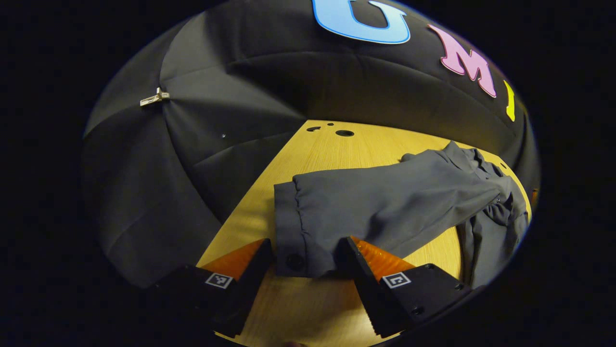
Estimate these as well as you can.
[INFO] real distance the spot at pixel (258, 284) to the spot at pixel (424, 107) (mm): 637
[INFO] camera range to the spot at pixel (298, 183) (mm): 186
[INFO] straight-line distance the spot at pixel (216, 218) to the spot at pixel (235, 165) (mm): 249
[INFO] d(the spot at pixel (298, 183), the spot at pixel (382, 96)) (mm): 440
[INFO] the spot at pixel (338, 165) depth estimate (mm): 278
